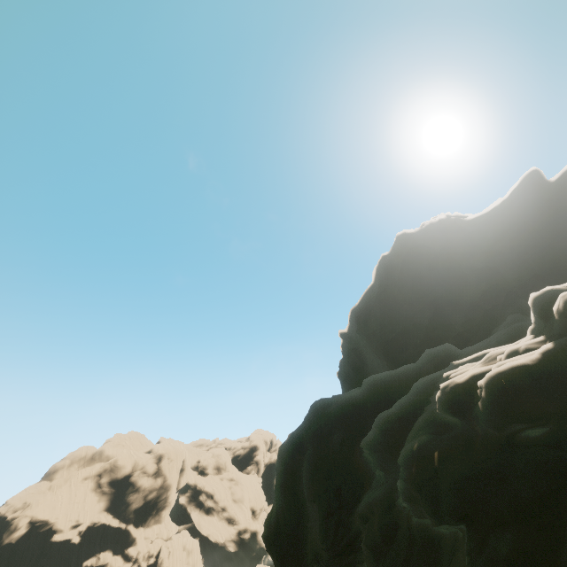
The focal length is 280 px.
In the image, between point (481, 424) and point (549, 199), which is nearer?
point (481, 424)

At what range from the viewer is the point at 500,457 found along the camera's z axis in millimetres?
8484

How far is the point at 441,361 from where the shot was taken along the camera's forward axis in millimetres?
22000

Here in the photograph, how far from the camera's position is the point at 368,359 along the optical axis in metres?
47.8

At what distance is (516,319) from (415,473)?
2161cm

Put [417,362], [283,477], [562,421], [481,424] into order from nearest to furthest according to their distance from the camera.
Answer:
[562,421] → [481,424] → [417,362] → [283,477]

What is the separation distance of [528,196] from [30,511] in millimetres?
105252

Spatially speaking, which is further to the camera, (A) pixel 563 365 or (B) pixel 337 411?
(B) pixel 337 411

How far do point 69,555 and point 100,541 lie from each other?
5.59 metres

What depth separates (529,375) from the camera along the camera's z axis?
8312 millimetres

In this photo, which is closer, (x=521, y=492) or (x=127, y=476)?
(x=521, y=492)

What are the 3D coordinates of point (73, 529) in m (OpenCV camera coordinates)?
(-46.28, 54.31, 62.62)

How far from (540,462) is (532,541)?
2.02 metres

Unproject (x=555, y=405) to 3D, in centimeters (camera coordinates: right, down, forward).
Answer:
(776, 347, 808)

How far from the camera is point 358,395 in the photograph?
77.8 feet

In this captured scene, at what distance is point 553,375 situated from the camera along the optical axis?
8.09m

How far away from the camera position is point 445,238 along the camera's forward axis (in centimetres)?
3775

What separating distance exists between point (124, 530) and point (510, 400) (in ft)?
295

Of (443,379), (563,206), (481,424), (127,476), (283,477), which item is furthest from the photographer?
(127,476)

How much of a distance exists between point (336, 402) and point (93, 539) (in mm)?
76388

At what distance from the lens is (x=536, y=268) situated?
32.1m

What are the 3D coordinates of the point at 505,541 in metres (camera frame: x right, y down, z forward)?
(5.38, 6.27, 6.88)

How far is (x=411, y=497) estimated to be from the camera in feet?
34.0
